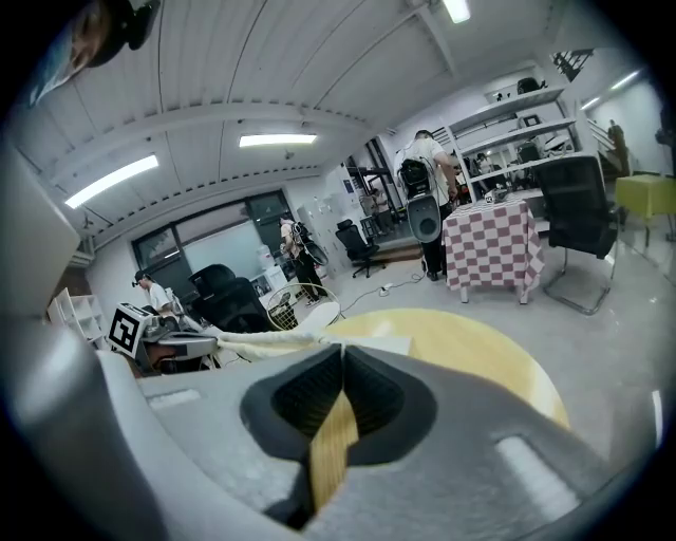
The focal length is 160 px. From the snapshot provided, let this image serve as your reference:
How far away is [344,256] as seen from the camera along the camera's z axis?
13.184ft

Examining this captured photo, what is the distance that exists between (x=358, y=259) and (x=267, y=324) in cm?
220.1

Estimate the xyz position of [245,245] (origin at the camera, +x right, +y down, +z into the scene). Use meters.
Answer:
(-2.189, -0.433, 3.291)

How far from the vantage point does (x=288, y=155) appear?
2.38 meters

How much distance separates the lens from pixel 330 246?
3.76 m

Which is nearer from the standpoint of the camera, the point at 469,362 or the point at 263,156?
the point at 469,362

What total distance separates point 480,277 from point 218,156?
3.73m

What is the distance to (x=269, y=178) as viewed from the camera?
10.801ft

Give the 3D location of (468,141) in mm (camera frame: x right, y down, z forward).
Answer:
(5470, -5371, 4786)

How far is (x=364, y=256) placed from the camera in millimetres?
2959

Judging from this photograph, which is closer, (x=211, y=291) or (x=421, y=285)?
(x=211, y=291)

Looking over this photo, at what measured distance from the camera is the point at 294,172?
3691mm

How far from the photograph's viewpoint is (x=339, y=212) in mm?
4022

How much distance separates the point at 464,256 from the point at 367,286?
1.64 metres

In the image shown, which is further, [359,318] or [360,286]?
[360,286]

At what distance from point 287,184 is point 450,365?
4397mm

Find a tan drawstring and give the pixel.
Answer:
[332, 450]

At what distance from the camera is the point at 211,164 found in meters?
1.98

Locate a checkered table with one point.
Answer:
[491,243]
